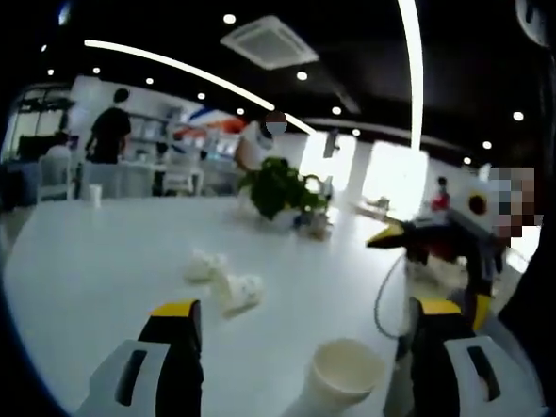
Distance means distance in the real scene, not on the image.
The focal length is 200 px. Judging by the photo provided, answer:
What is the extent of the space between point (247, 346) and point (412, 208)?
17.664 feet

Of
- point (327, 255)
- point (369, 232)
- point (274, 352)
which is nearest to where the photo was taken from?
point (274, 352)

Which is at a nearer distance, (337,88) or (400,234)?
(400,234)

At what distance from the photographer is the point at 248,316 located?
0.319 metres

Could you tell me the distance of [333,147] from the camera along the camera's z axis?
212.6 cm

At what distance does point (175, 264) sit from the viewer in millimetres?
424

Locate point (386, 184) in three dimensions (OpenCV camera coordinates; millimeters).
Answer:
(2859, -650, 4737)

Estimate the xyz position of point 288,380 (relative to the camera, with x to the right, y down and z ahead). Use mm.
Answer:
(6, 230, 195)

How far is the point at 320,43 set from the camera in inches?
80.83

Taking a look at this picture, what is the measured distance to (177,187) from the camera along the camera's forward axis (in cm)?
266.3

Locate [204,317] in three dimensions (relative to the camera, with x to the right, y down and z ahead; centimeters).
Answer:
(-13.1, 18.2, 28.8)

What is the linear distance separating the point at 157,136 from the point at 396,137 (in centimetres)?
615.6

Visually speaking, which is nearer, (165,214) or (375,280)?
(375,280)

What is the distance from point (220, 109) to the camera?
5.095 meters

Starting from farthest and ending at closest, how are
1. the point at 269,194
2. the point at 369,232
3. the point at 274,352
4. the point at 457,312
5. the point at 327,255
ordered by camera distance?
the point at 369,232
the point at 269,194
the point at 327,255
the point at 274,352
the point at 457,312

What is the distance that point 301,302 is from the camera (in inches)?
15.40

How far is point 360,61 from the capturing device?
221.3cm

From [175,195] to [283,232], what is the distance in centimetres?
239.7

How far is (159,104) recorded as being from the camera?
3.806 meters

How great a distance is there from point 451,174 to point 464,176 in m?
0.393

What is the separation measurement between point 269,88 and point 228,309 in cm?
478.2

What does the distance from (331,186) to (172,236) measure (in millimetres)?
2192

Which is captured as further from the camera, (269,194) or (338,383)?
(269,194)
